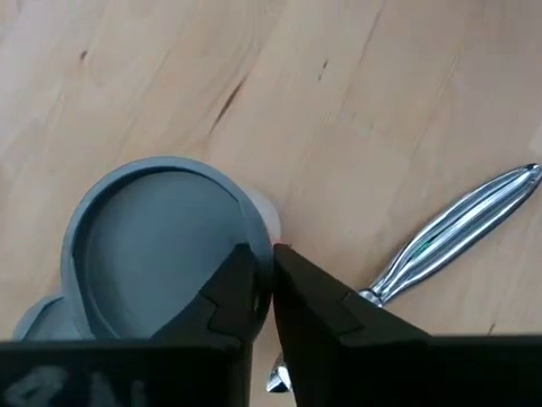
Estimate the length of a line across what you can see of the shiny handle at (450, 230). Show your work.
Real size: about 2.0 cm
Endpoints: (439, 215), (465, 249)
Size in the image = sqrt((465 - 439)^2 + (249 - 215)^2) = 43 px
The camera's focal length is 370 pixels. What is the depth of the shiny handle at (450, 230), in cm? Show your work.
Depth = focal length * real size / size in the image = 370 * 2.0 / 43 = 17.2 cm
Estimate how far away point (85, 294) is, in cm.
11.4
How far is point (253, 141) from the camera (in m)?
0.193
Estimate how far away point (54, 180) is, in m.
0.202
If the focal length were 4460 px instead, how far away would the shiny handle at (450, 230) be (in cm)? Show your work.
Depth = focal length * real size / size in the image = 4460 * 2.0 / 43 = 207.4 cm
